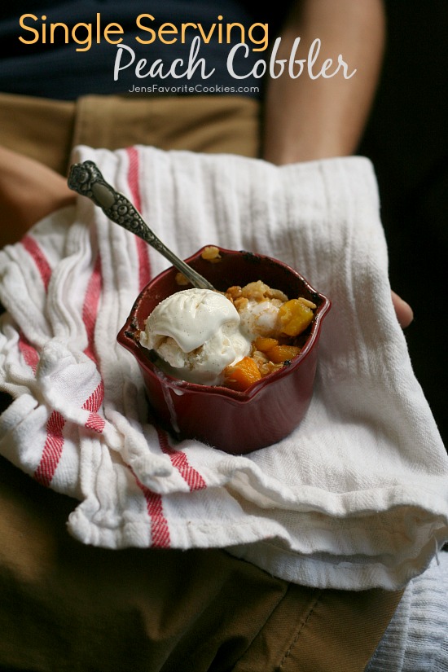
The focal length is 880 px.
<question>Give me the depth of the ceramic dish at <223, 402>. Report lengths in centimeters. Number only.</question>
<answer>43.1</answer>
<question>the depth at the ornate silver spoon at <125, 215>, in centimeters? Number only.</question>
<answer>47.3</answer>
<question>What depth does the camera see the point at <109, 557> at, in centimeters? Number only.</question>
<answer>43.3</answer>
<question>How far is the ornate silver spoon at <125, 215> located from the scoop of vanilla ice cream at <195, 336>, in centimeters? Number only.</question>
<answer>8.8</answer>
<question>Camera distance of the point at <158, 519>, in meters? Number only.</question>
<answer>0.412</answer>
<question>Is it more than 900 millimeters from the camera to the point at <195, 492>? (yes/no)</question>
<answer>no</answer>
